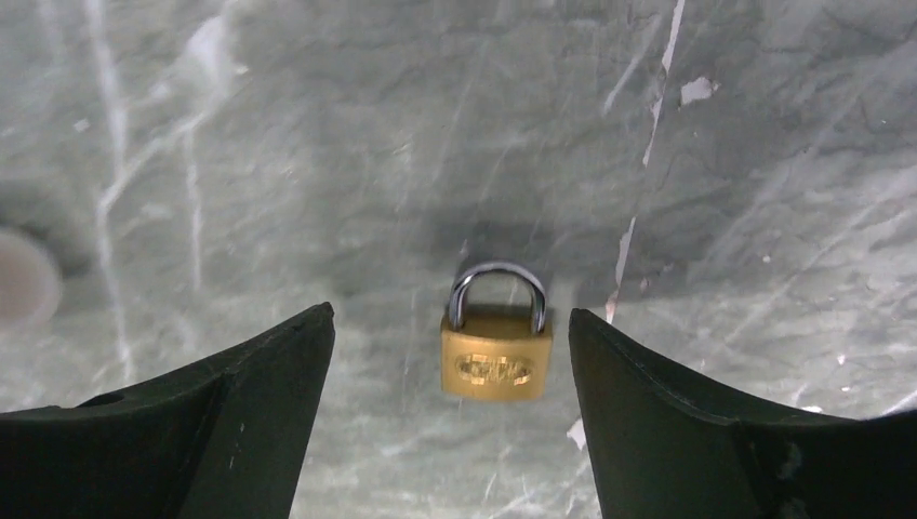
**Question:** Tell me if the brass padlock seen at x=494, y=343 would slide into a 2 centimetres opening without touching the sides.
**Answer:** no

**Question:** How far off is the silvery steel shackle seen at x=491, y=267 from whoever took this picture?
**Answer:** 14.8 centimetres

